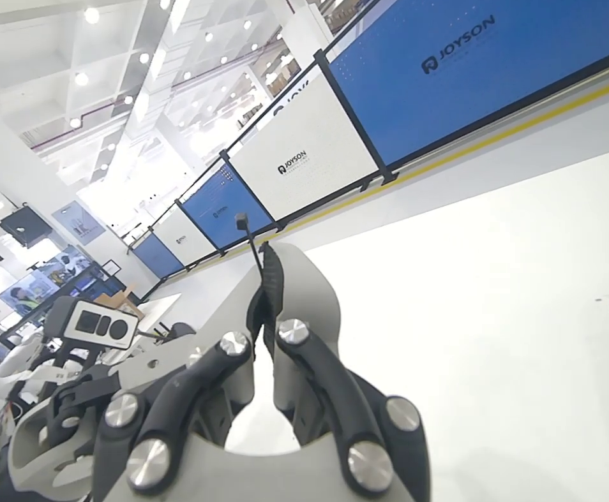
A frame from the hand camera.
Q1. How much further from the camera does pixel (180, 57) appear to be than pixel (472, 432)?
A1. 450cm

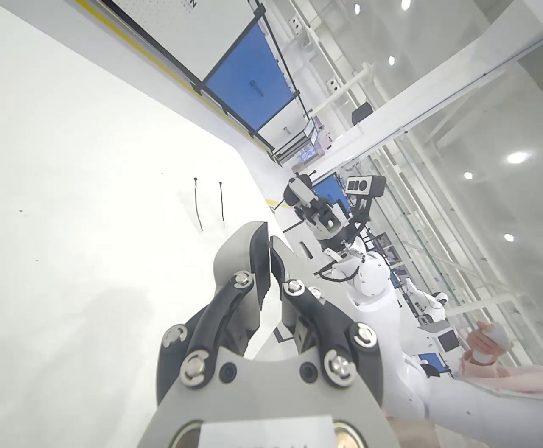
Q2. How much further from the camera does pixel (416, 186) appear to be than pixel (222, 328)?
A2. 370cm

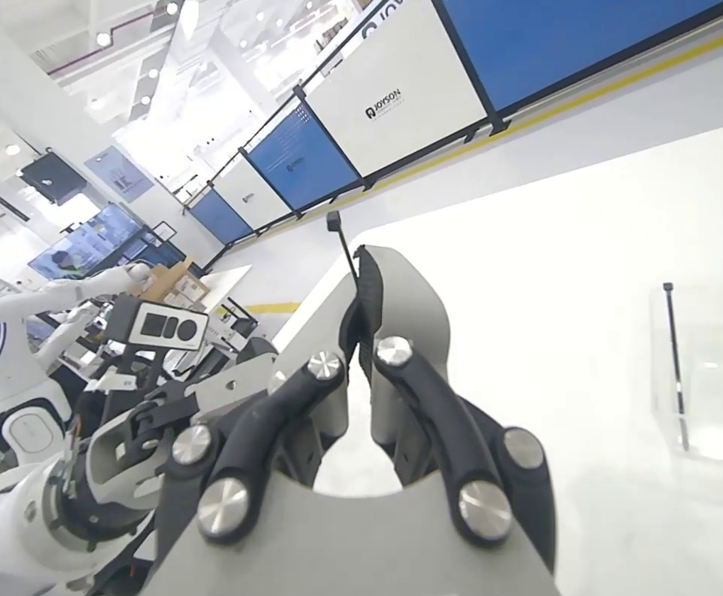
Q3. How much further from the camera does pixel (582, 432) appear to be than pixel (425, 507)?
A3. 17cm

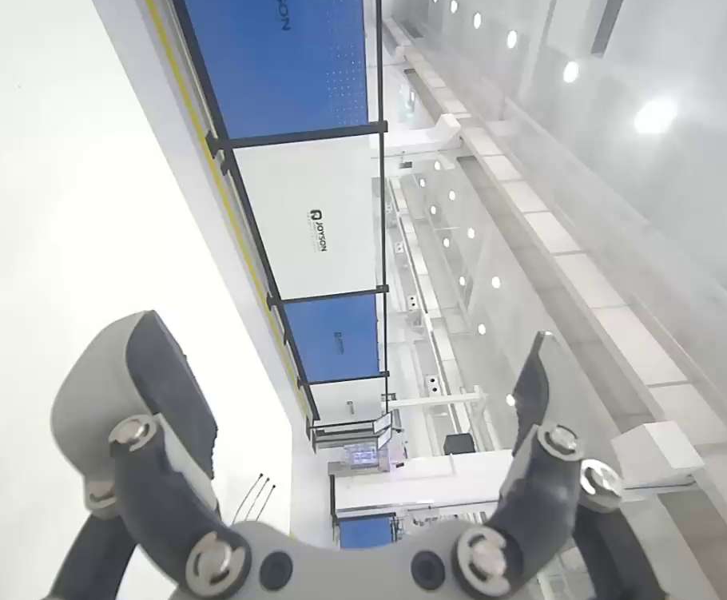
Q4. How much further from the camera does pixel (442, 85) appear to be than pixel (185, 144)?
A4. 425cm

